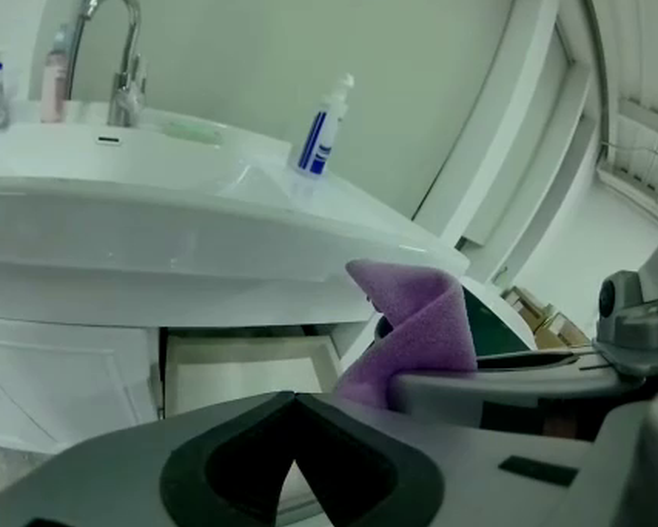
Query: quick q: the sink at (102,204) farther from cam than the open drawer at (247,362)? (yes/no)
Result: no
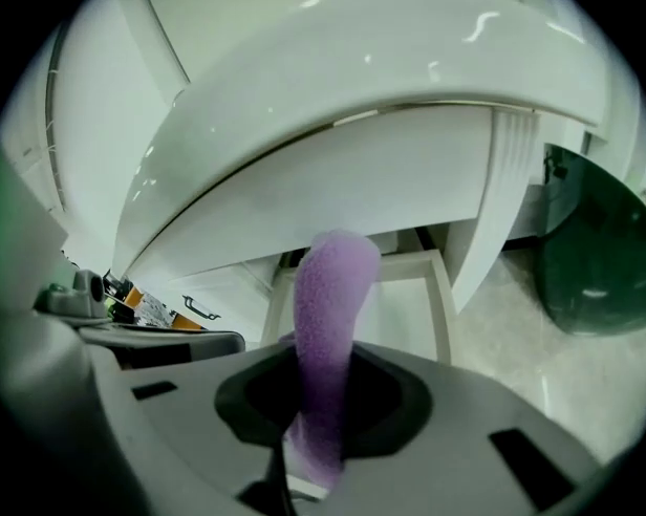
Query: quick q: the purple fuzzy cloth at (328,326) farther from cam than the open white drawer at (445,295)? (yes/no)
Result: no
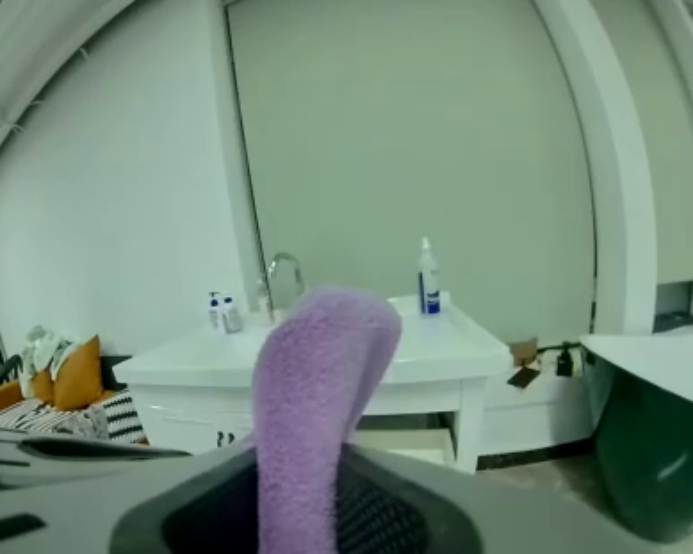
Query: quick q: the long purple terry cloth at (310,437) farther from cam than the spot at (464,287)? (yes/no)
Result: no
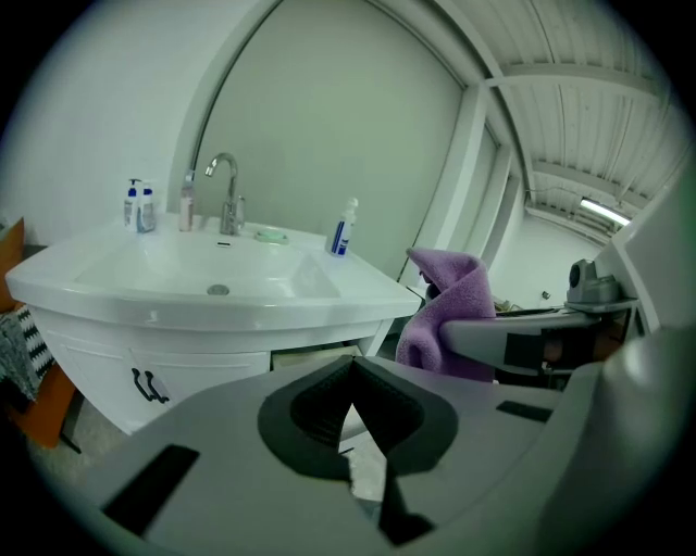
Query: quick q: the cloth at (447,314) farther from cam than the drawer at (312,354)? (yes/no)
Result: no
